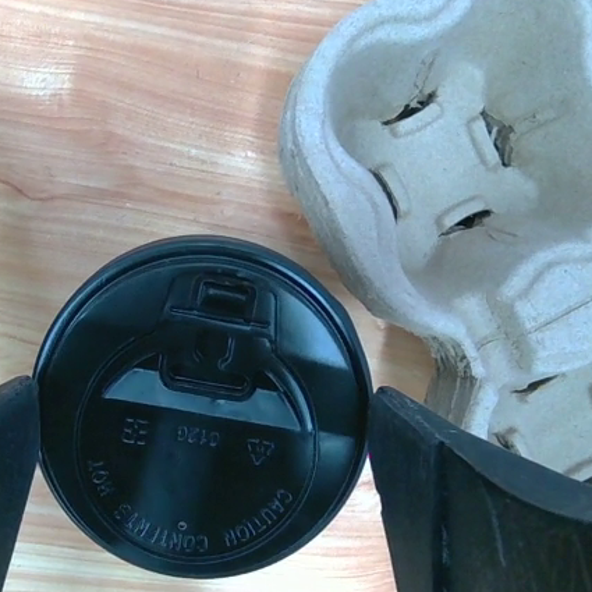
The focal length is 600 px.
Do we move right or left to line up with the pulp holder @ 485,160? right
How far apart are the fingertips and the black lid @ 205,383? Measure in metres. 0.012 metres
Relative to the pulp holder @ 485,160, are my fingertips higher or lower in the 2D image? lower
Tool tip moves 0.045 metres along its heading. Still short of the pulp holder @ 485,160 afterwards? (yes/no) yes
